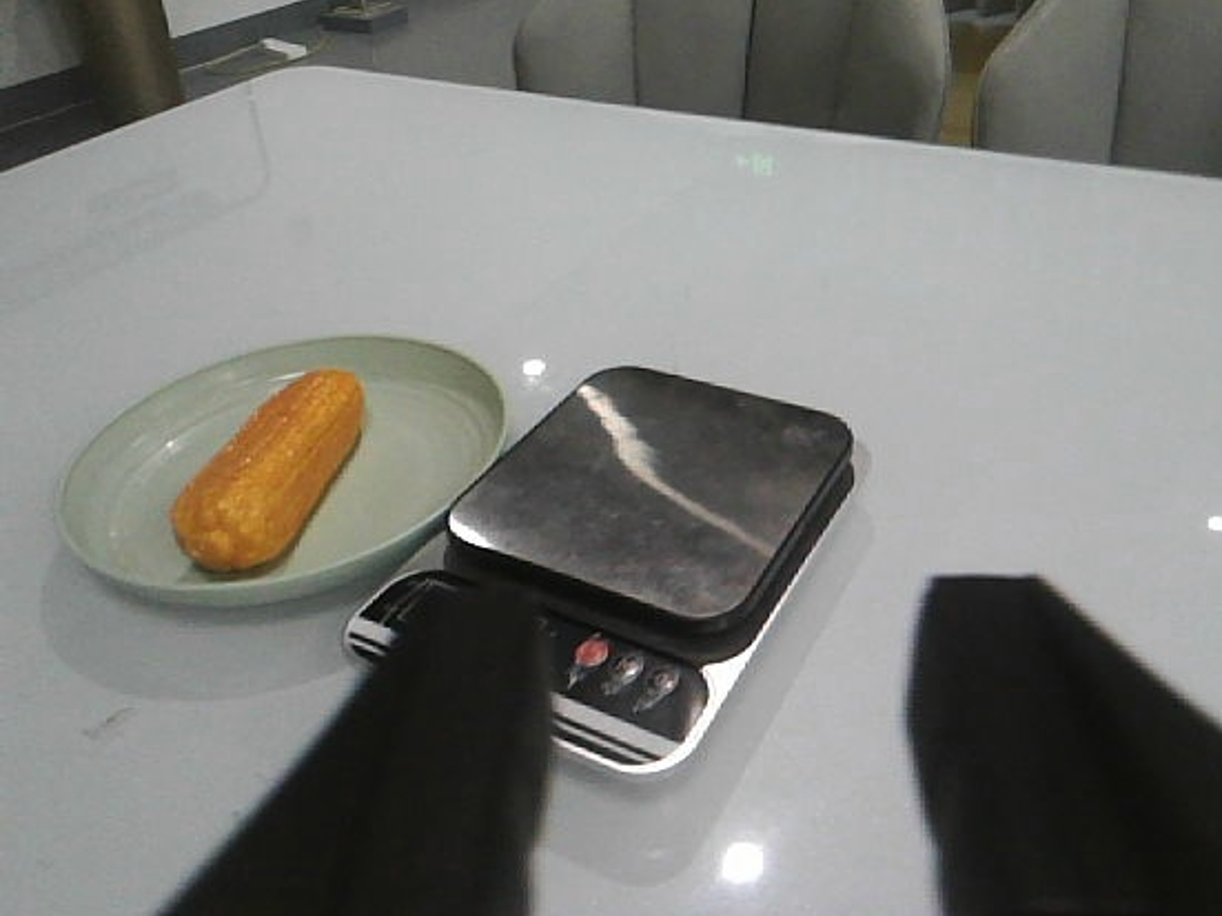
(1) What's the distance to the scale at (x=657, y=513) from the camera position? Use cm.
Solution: 44.4 cm, roughly.
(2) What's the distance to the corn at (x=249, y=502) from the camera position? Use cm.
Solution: 45.6 cm, roughly.
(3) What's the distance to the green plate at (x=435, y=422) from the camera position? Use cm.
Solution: 56.0 cm, roughly.
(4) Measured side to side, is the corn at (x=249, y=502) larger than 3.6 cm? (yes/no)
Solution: Yes.
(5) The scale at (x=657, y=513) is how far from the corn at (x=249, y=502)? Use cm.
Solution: Close to 17.0 cm.
